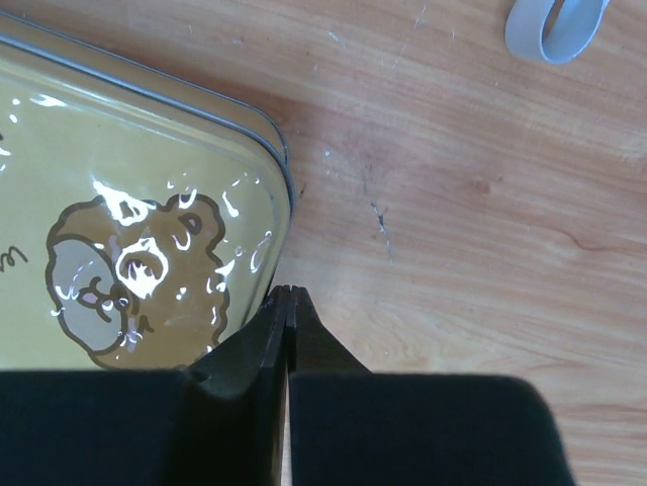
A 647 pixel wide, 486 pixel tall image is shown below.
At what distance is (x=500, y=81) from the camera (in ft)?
0.527

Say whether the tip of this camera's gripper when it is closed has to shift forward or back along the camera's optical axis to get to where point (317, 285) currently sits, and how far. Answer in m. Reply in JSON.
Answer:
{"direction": "forward", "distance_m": 0.041}

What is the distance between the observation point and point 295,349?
91 mm

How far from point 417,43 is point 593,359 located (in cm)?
18.2

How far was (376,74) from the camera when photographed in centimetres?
15.5

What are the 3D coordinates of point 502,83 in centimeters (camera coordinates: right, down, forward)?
(6.6, -5.8, 16.1)

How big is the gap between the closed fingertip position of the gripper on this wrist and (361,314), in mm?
59

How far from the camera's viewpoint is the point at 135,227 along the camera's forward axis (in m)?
0.112

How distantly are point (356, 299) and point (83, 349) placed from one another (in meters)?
0.111

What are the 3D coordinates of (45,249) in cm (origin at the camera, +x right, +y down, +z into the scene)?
(-7.3, 0.2, 11.1)

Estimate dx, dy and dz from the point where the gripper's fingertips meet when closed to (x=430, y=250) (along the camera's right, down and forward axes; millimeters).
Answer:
(57, -15, 39)

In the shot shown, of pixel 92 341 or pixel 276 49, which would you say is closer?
pixel 92 341

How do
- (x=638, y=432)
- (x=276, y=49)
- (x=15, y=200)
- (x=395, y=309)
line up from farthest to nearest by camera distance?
(x=638, y=432), (x=395, y=309), (x=276, y=49), (x=15, y=200)

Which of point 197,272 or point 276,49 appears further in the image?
point 276,49

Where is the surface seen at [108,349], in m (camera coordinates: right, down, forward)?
(-0.062, 0.031, 0.124)

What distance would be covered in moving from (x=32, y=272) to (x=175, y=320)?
0.129ft

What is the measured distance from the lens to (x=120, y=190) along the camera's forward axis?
0.108 m

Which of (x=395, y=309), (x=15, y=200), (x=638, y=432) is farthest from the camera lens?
(x=638, y=432)

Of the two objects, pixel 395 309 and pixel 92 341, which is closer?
pixel 92 341

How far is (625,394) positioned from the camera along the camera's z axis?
238mm

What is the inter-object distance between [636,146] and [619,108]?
0.062ft

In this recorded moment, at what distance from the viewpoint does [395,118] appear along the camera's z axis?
0.162 meters

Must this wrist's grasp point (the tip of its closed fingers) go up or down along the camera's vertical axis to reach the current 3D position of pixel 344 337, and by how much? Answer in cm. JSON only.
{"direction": "down", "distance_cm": 2.5}

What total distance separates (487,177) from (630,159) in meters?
0.059

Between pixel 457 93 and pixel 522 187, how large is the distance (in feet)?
0.161

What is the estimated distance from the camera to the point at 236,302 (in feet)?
0.410

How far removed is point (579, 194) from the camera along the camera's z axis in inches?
7.24
